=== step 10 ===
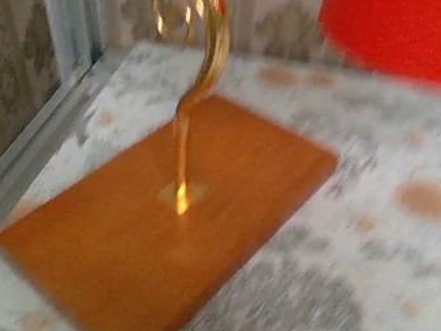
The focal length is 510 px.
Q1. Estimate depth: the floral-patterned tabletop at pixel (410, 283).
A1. 31.4cm

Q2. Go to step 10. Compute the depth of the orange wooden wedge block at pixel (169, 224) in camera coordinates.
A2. 31.8cm

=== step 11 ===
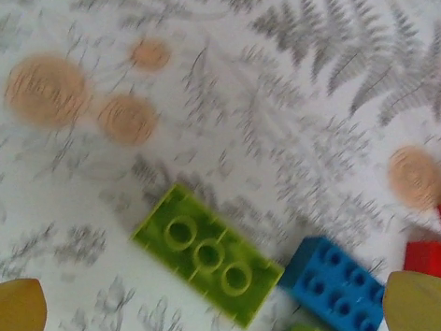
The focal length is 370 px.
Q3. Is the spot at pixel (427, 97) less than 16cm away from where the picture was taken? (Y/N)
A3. N

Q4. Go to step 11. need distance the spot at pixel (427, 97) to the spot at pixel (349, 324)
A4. 15.9cm

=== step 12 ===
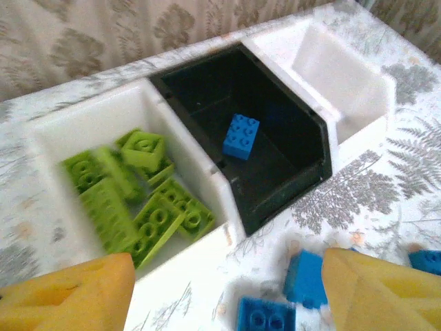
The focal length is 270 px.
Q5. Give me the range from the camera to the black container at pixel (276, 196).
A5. 25.6cm

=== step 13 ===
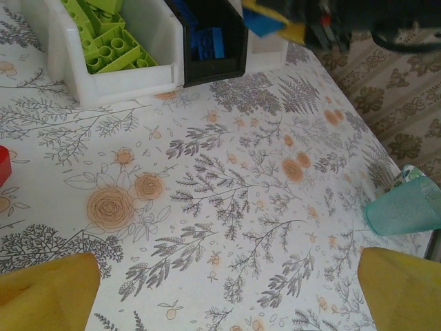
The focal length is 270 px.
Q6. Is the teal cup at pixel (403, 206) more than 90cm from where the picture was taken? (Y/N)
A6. N

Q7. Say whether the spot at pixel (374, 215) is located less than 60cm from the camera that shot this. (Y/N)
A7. Y

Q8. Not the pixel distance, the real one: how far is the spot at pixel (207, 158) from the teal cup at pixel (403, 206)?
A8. 29.5cm

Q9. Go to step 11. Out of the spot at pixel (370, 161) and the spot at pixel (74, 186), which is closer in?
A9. the spot at pixel (74, 186)

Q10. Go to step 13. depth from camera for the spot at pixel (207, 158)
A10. 32.3cm

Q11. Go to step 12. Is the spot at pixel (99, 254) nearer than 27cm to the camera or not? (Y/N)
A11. Y

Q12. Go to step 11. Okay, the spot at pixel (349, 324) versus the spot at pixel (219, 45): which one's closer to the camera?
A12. the spot at pixel (349, 324)

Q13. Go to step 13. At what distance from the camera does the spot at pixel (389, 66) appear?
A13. 60.9cm

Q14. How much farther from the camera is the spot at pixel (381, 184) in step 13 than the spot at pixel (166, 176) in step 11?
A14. 34.2cm

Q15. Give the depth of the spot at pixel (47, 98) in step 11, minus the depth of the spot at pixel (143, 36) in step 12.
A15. -20.7cm

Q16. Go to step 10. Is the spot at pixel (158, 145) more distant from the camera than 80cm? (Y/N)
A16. N

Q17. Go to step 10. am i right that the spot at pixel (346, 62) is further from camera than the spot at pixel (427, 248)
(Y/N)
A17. Y

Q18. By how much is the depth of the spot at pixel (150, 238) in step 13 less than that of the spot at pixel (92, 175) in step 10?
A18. 10.4cm

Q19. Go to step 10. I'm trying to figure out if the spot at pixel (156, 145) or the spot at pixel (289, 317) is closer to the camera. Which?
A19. the spot at pixel (289, 317)

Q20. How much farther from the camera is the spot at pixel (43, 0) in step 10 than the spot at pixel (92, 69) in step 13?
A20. 21.2cm

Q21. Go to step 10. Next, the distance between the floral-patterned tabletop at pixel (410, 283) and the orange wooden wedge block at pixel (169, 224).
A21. 15.2cm

